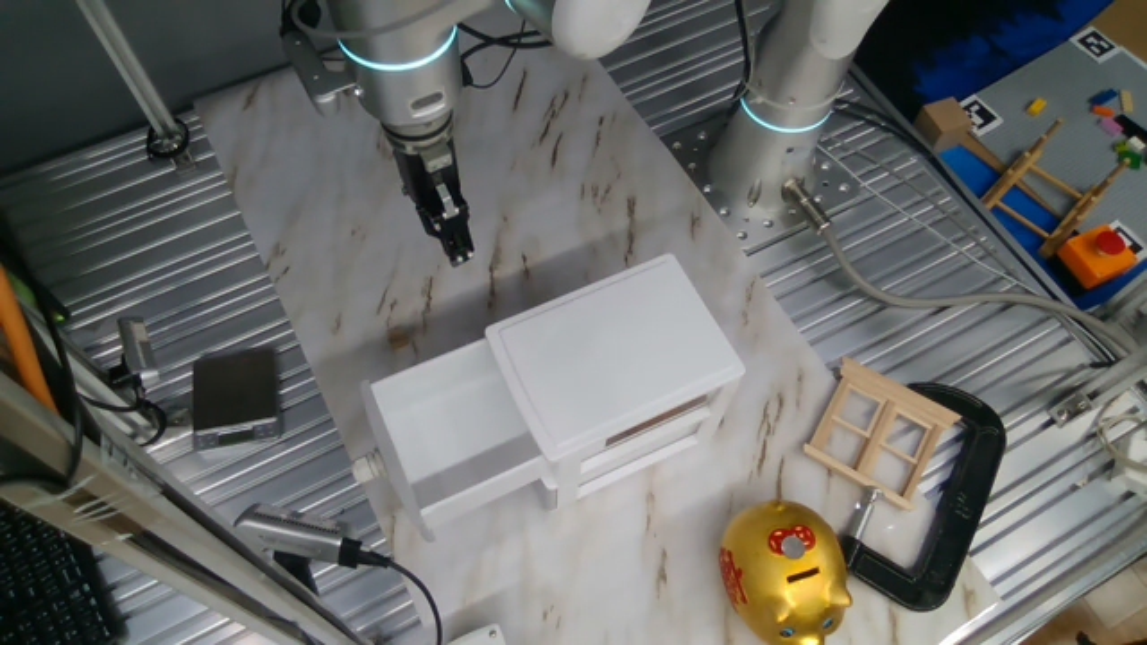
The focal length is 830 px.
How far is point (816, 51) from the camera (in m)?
0.955
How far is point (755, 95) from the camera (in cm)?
106.0
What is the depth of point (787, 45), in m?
0.971
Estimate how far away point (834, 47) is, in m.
0.952
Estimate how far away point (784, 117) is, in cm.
105.8
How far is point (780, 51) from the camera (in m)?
0.983
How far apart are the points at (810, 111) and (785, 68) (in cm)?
8.2
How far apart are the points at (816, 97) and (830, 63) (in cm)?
5.6
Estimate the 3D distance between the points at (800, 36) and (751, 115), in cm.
15.3
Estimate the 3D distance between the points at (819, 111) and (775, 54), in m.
0.112
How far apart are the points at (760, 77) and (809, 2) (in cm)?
14.4
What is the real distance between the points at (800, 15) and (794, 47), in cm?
4.6
